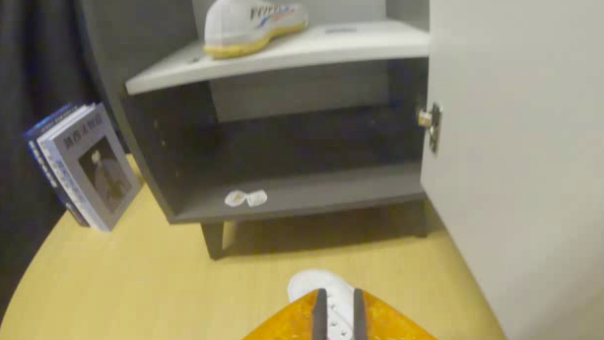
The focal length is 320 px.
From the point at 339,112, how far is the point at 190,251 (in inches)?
15.79

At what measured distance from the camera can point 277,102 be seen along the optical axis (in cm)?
63.3

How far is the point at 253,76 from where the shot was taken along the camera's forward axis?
1.941ft

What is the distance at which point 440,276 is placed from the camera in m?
0.412

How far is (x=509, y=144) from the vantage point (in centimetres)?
19.7

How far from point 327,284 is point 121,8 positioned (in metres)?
0.471

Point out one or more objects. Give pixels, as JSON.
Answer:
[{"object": "white shoe", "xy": [338, 312]}]

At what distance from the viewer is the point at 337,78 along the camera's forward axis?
1.961 feet

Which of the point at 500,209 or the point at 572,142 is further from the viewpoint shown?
the point at 500,209

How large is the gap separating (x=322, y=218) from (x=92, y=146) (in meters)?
0.482

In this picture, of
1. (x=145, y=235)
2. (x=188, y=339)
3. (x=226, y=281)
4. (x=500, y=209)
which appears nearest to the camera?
(x=500, y=209)

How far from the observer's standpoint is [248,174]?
47.8cm

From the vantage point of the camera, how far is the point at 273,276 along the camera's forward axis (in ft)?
1.518

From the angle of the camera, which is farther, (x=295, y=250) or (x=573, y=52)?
(x=295, y=250)

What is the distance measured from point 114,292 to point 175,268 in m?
0.132

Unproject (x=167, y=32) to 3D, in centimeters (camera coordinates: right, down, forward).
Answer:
(-20.1, -22.2, 39.6)

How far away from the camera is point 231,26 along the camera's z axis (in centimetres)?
27.1

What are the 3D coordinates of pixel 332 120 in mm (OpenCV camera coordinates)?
(55, -104, 587)
